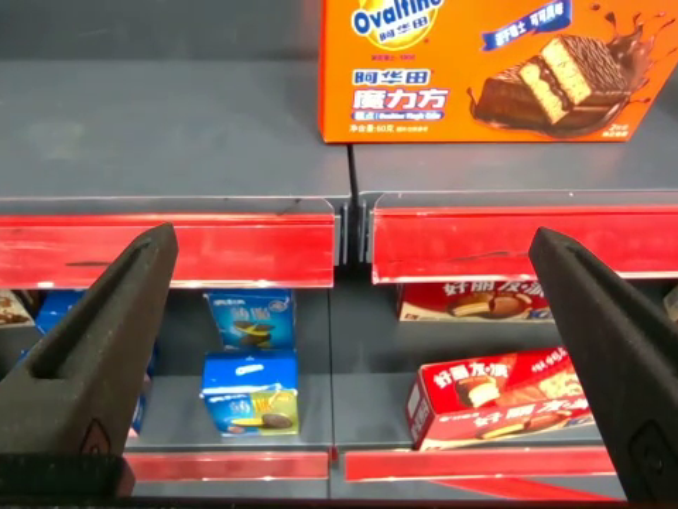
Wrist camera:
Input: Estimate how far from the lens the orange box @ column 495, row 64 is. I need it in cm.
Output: Roughly 22.3 cm.
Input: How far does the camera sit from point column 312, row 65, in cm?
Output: 31.5 cm or so.
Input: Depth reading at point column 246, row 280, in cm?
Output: About 23.8 cm.
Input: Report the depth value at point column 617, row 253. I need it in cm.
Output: The depth is 24.0 cm.
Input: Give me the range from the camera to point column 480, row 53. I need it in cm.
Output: 21.8 cm.
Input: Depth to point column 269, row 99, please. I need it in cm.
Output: 28.6 cm from the camera.
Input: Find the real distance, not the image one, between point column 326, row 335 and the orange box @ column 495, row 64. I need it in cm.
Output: Estimated: 47.3 cm.
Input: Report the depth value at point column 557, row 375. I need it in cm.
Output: Depth: 50.7 cm.
